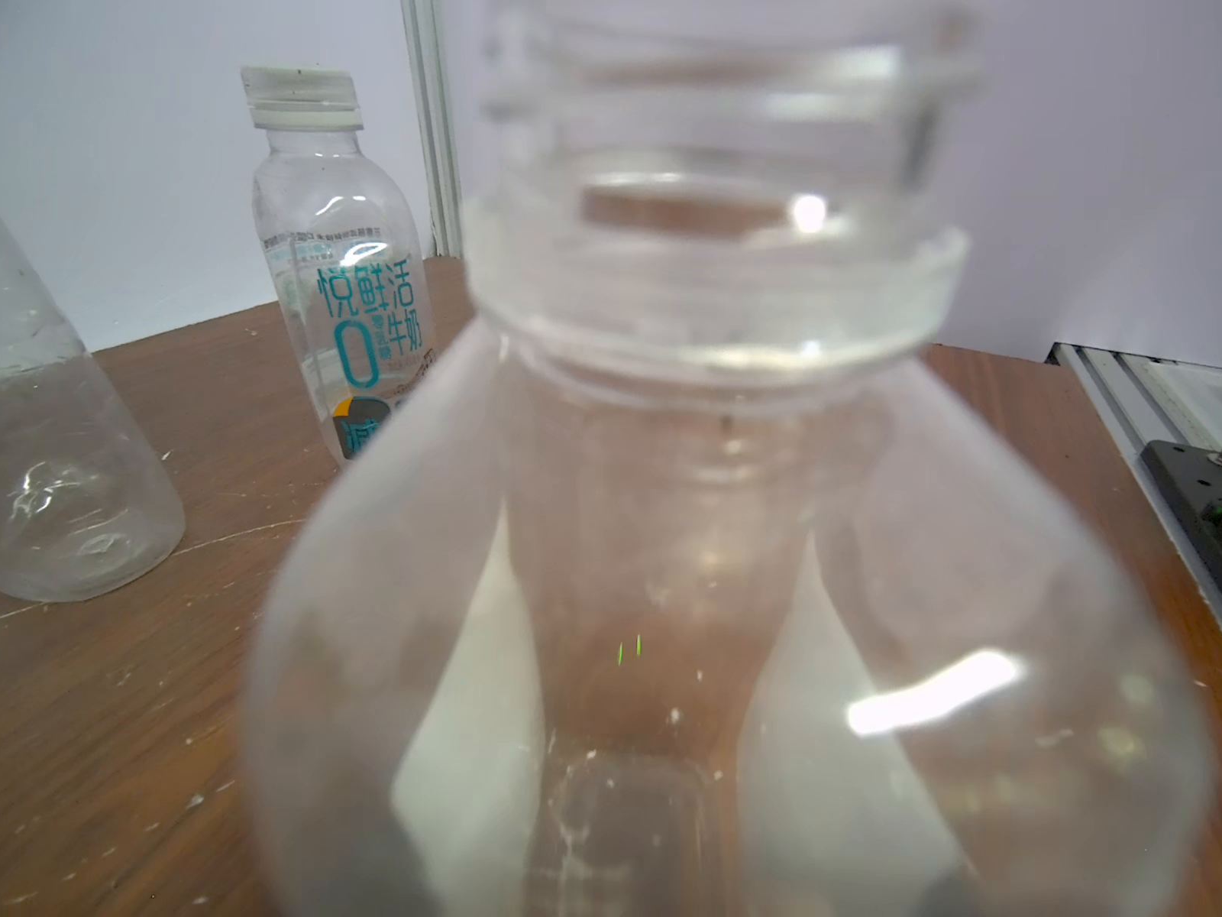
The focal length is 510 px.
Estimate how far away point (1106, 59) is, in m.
0.37
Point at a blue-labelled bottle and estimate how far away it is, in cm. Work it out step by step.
Position in the image: (339, 277)
Endpoints: (270, 274), (415, 228)
Size in the image = √((415 - 270)² + (274 - 228)²) = 152 px
Real size ≈ 6.4 cm
Distance = focal length · real size / size in the image = 510 · 6.4 / 152 = 21.5 cm
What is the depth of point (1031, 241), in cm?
43.9
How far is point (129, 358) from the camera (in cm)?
39.0
